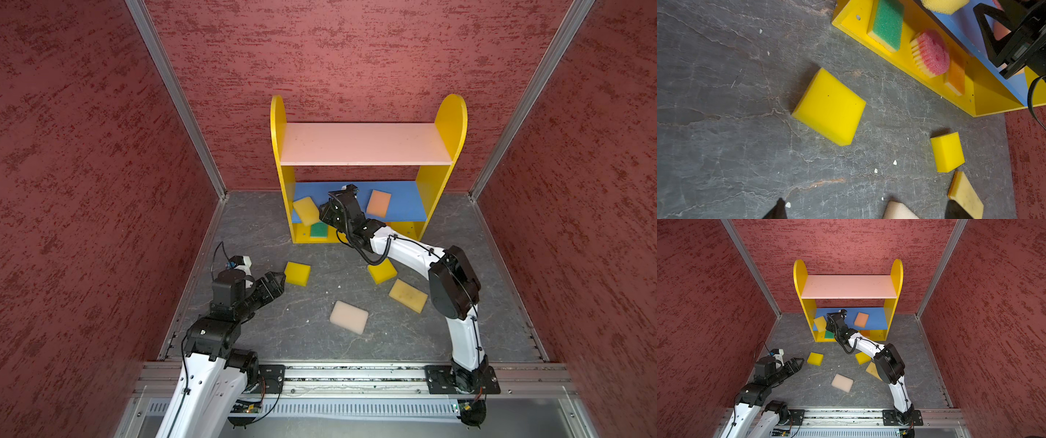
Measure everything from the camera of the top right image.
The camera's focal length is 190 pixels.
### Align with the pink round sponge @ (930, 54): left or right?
The answer is right.

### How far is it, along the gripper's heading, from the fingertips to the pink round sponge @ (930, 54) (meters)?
About 0.352 m along the axis.

